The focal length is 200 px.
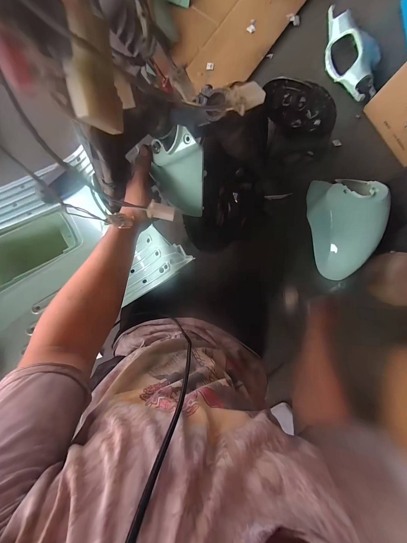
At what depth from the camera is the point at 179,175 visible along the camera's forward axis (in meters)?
0.37

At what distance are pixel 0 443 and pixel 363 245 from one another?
0.96 meters

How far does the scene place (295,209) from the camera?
0.84m

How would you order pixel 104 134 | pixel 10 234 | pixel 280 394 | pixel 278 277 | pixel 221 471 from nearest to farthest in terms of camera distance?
pixel 221 471, pixel 104 134, pixel 10 234, pixel 280 394, pixel 278 277

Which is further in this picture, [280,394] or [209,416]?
[280,394]

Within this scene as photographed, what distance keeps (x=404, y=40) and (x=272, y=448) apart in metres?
1.57

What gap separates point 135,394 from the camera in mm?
277

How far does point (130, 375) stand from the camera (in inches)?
13.11

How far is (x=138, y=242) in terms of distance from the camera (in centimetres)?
46.4

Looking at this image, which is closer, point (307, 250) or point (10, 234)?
point (10, 234)

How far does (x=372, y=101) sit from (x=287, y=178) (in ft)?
1.54

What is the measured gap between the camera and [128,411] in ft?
0.70

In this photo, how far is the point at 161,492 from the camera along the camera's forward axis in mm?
146

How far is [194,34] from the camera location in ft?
2.83

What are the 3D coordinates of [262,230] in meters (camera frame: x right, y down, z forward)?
(0.269, -0.186, 0.916)

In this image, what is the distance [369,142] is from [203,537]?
3.823ft

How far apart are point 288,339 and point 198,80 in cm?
112.9

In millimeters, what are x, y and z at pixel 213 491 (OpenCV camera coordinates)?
(8, 166, 153)

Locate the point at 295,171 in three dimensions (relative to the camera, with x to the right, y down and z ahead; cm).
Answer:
(34.9, -38.1, 77.2)

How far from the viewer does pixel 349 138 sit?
2.840ft

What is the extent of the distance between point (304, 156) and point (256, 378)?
750 millimetres

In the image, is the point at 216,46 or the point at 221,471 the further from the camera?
the point at 216,46

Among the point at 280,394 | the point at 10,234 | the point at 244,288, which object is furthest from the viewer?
the point at 244,288
